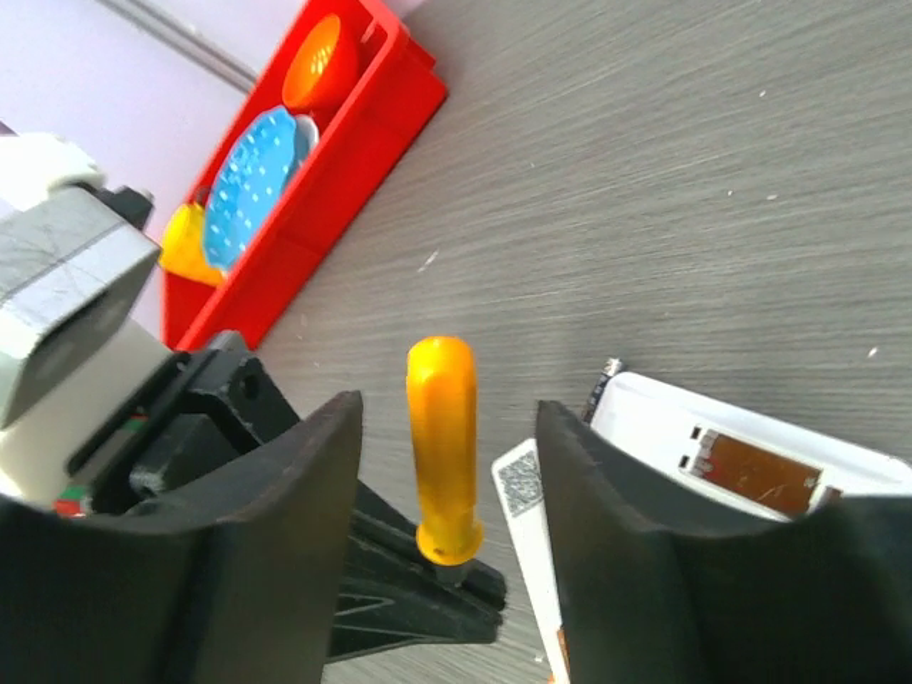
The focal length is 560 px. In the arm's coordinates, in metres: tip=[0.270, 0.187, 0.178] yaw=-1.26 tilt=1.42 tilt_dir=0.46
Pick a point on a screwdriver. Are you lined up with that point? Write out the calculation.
Screwdriver: pixel (442, 384)
Going straight down, the gripper lands at: (705, 499)
Error right in the picture ≈ 0.020 m, ignoring height (the point only appears left of the landing spot because of the viewpoint)
Error up in the picture ≈ -0.005 m, ignoring height (the point only appears above the landing spot because of the viewpoint)
Picture right, in the arm's axes = (cos(yaw), sin(yaw)) = (cos(-1.26), sin(-1.26)) = (0.306, -0.952)
Picture up, in the arm's axes = (-sin(yaw), cos(yaw)) = (0.952, 0.306)
Move = error right × picture right + error up × picture up = 0.020 × (0.306, -0.952) + (-0.005) × (0.952, 0.306) = (0.001, -0.021) m
New position = tip + move = (0.270, 0.187) + (0.001, -0.021) = (0.271, 0.166) m
Length of the move = √(0.001² + (-0.021)²) = 0.021 m
Lined up (within 0.02 m)? 0.021 ≥ 0.02, so no
